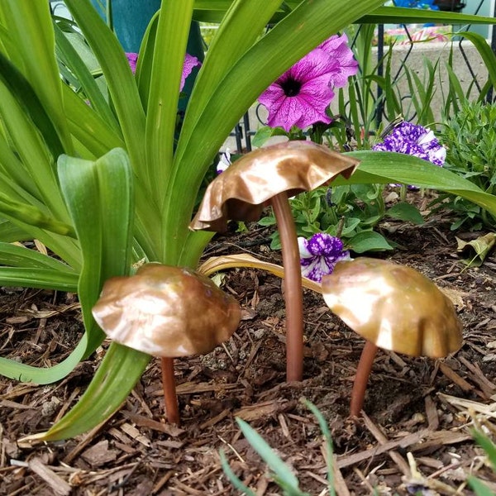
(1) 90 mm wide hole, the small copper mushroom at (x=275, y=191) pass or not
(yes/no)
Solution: No
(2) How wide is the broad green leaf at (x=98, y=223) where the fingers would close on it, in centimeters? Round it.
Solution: Somewhere near 4 cm.
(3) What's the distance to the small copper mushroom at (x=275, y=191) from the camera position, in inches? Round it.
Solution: The depth is 22 in.
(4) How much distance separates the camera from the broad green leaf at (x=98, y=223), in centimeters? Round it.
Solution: Approximately 59 cm.
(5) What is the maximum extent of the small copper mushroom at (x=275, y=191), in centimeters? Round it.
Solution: Looks like 17 cm.
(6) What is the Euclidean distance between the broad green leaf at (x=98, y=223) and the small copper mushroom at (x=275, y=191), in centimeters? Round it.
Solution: Close to 13 cm.
